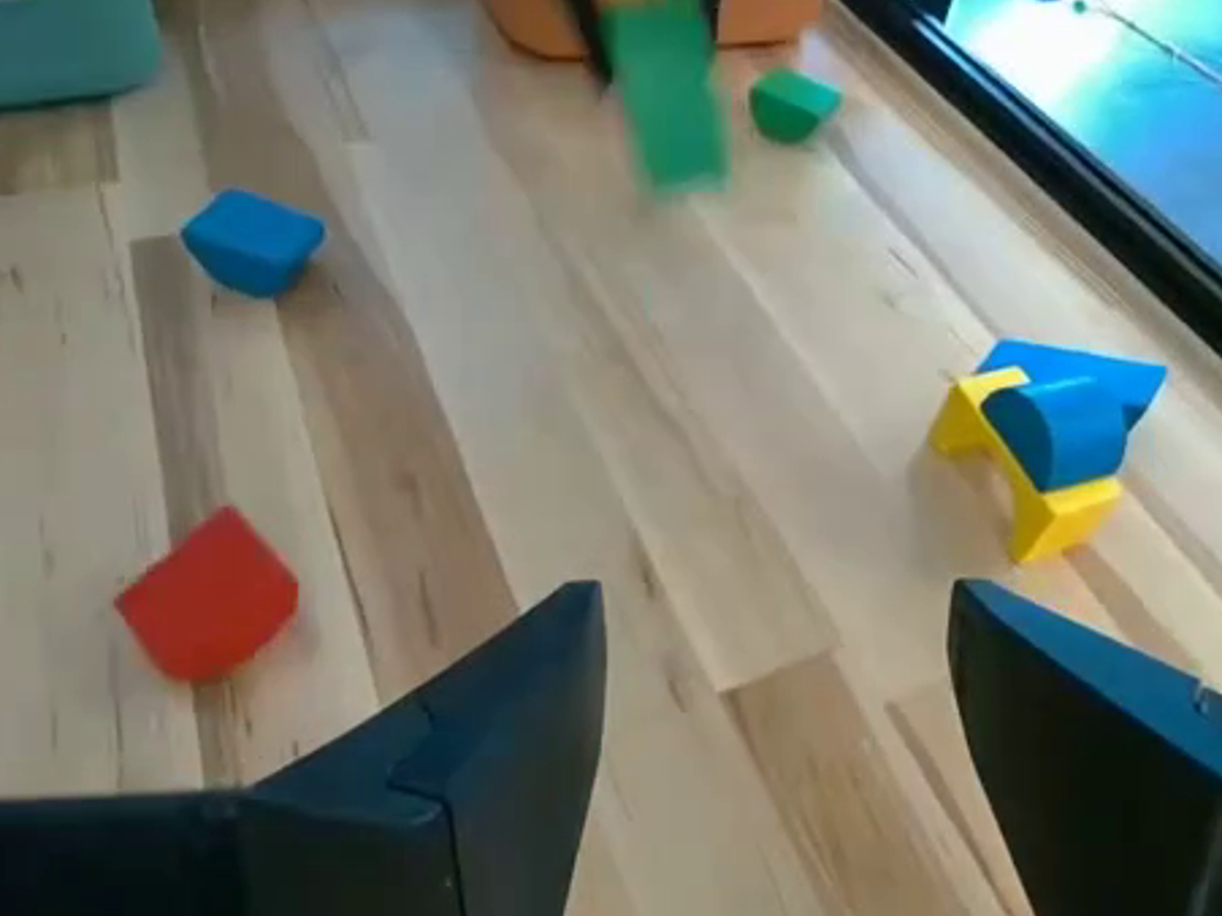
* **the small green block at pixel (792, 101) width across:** 38 mm
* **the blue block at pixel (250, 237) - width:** 42 mm
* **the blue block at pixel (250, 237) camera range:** 312 mm
